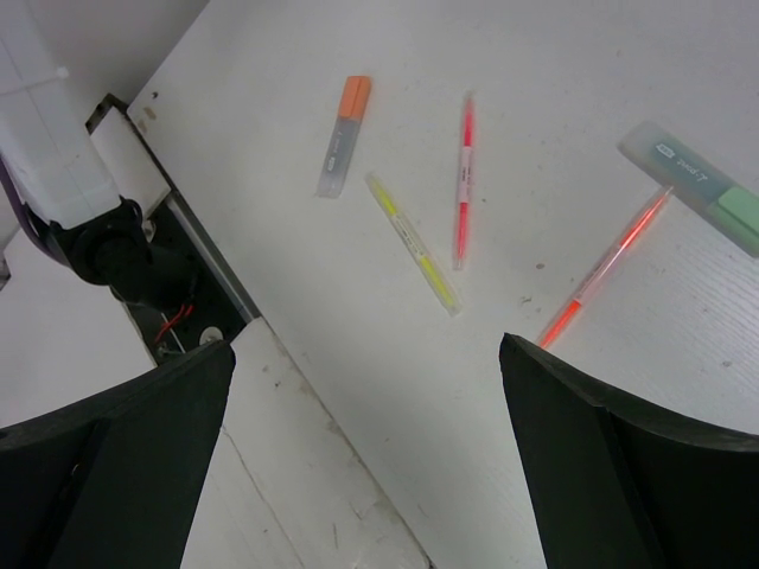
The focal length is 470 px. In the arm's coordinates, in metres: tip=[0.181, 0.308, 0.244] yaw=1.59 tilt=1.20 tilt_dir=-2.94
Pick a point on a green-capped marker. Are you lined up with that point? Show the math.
Green-capped marker: pixel (700, 191)
Where the gripper would land if lowered straight down: (504, 389)
Error right in the picture ~ 0.140 m
Error up in the picture ~ 0.119 m
Picture right, in the arm's axes = (cos(yaw), sin(yaw)) = (cos(1.59), sin(1.59)) = (-0.019, 1.000)
Picture up, in the arm's axes = (-sin(yaw), cos(yaw)) = (-1.000, -0.019)
Move = error right * picture right + error up * picture up = 0.140 * (-0.019, 1.000) + 0.119 * (-1.000, -0.019) = (-0.122, 0.138) m
New position = tip + move = (0.181, 0.308) + (-0.122, 0.138) = (0.059, 0.446) m
Distance to move = sqrt((-0.122)**2 + 0.138**2) = 0.184 m
Lined up (within 0.02 m)? 0.184 >= 0.02, so no
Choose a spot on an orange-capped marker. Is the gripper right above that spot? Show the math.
Orange-capped marker: pixel (345, 147)
Where the gripper would land if lowered straight down: (504, 389)
Error right in the picture ~ -0.124 m
Error up in the picture ~ 0.224 m
Picture right, in the arm's axes = (cos(yaw), sin(yaw)) = (cos(1.59), sin(1.59)) = (-0.019, 1.000)
Picture up, in the arm's axes = (-sin(yaw), cos(yaw)) = (-1.000, -0.019)
Move = error right * picture right + error up * picture up = -0.124 * (-0.019, 1.000) + 0.224 * (-1.000, -0.019) = (-0.222, -0.128) m
New position = tip + move = (0.181, 0.308) + (-0.222, -0.128) = (-0.041, 0.180) m
Distance to move = sqrt((-0.222)**2 + (-0.128)**2) = 0.256 m
Lined up (within 0.02 m)? 0.256 >= 0.02, so no
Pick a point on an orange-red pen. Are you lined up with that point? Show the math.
Orange-red pen: pixel (605, 270)
Where the gripper would land if lowered straight down: (504, 389)
Error right in the picture ~ 0.077 m
Error up in the picture ~ 0.077 m
Picture right, in the arm's axes = (cos(yaw), sin(yaw)) = (cos(1.59), sin(1.59)) = (-0.019, 1.000)
Picture up, in the arm's axes = (-sin(yaw), cos(yaw)) = (-1.000, -0.019)
Move = error right * picture right + error up * picture up = 0.077 * (-0.019, 1.000) + 0.077 * (-1.000, -0.019) = (-0.078, 0.076) m
New position = tip + move = (0.181, 0.308) + (-0.078, 0.076) = (0.103, 0.384) m
Distance to move = sqrt((-0.078)**2 + 0.076**2) = 0.109 m
Lined up (within 0.02 m)? 0.109 >= 0.02, so no
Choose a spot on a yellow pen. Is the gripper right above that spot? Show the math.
Yellow pen: pixel (414, 243)
Where the gripper would land if lowered straight down: (504, 389)
Error right in the picture ~ -0.063 m
Error up in the picture ~ 0.120 m
Picture right, in the arm's axes = (cos(yaw), sin(yaw)) = (cos(1.59), sin(1.59)) = (-0.019, 1.000)
Picture up, in the arm's axes = (-sin(yaw), cos(yaw)) = (-1.000, -0.019)
Move = error right * picture right + error up * picture up = -0.063 * (-0.019, 1.000) + 0.120 * (-1.000, -0.019) = (-0.119, -0.065) m
New position = tip + move = (0.181, 0.308) + (-0.119, -0.065) = (0.062, 0.243) m
Distance to move = sqrt((-0.119)**2 + (-0.065)**2) = 0.136 m
Lined up (within 0.02 m)? 0.136 >= 0.02, so no
